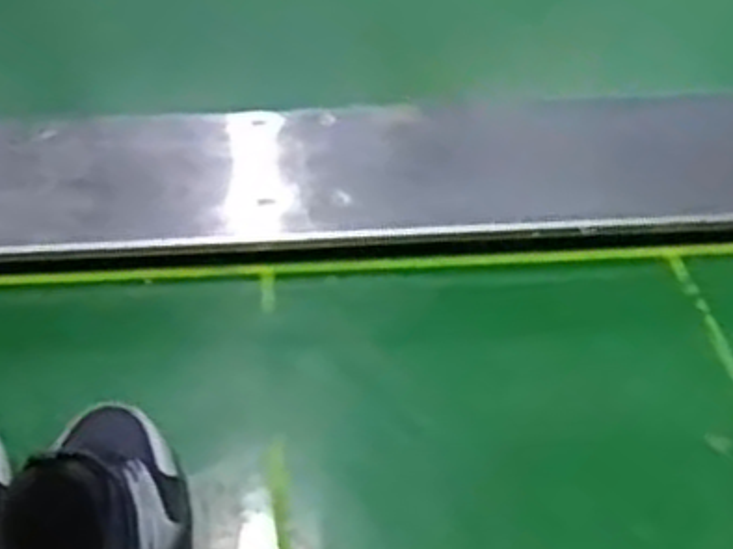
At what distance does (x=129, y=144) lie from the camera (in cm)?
119.9

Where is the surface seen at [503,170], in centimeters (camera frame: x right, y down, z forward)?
(13.3, -10.2, 134.9)

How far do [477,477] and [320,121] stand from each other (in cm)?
52.6

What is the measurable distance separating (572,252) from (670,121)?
0.326 m

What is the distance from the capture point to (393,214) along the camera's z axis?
48.58 inches

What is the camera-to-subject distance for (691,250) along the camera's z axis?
3.758 ft

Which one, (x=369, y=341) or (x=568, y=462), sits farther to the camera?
(x=369, y=341)

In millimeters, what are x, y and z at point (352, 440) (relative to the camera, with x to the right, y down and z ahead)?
(-9, 112, 916)

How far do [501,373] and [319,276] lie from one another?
0.183 meters

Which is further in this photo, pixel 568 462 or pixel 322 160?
pixel 322 160

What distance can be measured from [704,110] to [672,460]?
559mm

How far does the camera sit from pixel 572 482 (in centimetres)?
90.1

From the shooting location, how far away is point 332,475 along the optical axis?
888mm

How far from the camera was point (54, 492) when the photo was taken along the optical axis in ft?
2.240

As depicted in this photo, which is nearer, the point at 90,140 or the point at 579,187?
the point at 90,140

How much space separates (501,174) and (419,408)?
0.450 metres

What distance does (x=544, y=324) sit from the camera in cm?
104.8

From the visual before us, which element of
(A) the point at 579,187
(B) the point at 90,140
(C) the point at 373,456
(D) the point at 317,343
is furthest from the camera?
(A) the point at 579,187

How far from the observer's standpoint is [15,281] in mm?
1096

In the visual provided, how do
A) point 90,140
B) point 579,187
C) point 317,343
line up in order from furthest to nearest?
point 579,187
point 90,140
point 317,343

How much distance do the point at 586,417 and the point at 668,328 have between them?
0.457ft

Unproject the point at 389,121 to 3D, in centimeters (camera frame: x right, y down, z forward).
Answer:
(2.2, -14.9, 133.6)

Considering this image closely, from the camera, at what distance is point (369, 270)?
1096 millimetres
